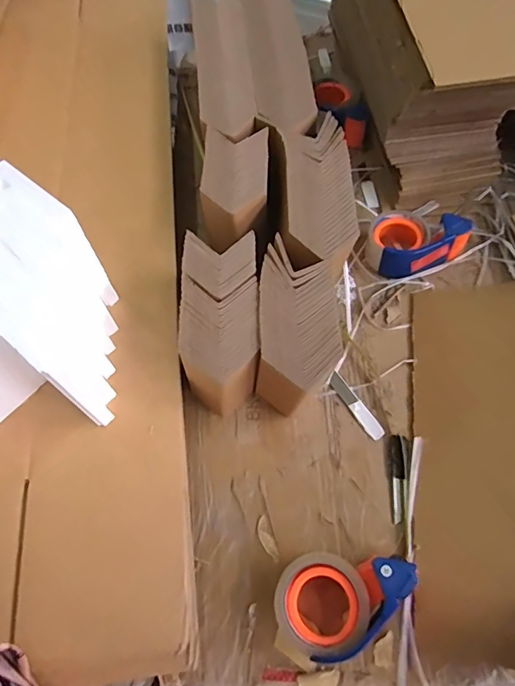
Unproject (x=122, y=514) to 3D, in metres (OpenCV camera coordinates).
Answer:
(-0.146, 0.186, 0.503)

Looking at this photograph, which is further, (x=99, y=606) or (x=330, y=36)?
(x=330, y=36)

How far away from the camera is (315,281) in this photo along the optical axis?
0.525 meters

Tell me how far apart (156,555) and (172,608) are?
0.052 metres

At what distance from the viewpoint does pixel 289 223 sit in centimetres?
55.4

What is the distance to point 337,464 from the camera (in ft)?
1.957

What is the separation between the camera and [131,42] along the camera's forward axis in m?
0.877

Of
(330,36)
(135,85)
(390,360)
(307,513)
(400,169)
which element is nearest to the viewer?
(307,513)

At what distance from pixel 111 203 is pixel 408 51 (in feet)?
1.481

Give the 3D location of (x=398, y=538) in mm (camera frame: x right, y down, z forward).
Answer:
(166, 230, 548)

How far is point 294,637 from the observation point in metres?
0.474

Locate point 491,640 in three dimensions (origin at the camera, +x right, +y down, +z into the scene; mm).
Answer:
(240, 305, 476)

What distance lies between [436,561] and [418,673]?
115 millimetres

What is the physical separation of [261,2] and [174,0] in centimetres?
91.6

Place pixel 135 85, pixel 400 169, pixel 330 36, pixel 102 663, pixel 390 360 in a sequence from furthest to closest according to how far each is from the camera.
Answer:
pixel 330 36, pixel 135 85, pixel 400 169, pixel 390 360, pixel 102 663

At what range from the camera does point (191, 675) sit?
0.538 m

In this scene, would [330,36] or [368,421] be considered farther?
[330,36]

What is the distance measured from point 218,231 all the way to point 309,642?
47.1 centimetres

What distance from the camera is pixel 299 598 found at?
0.521m

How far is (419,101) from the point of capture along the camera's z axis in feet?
1.907

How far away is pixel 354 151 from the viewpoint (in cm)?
83.2

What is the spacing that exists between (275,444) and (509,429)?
0.285 meters

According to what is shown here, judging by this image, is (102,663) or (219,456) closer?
(102,663)
